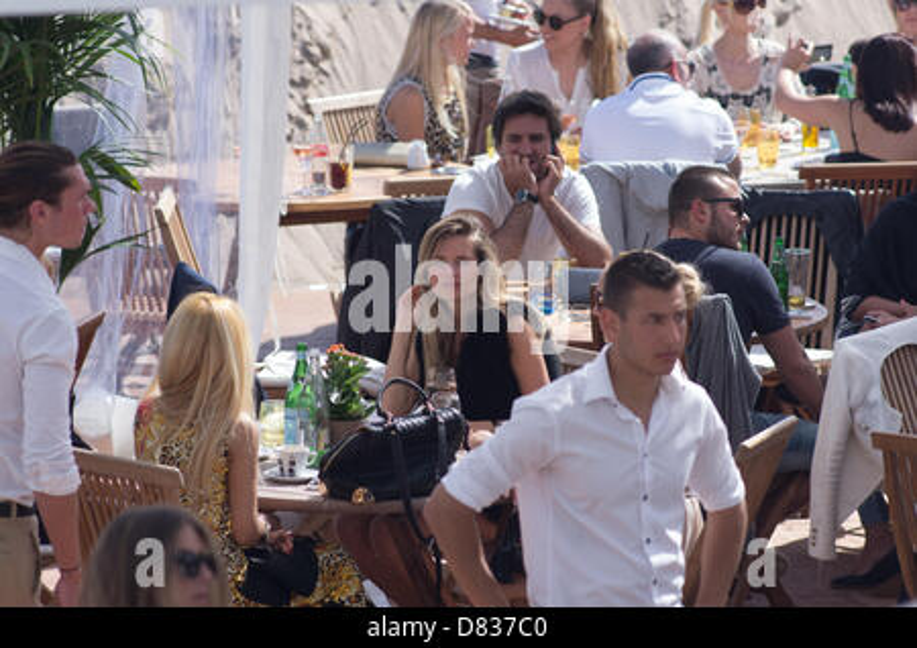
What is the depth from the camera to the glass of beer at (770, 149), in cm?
1585.2
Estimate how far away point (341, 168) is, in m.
14.680
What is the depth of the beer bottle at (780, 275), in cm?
1157.8
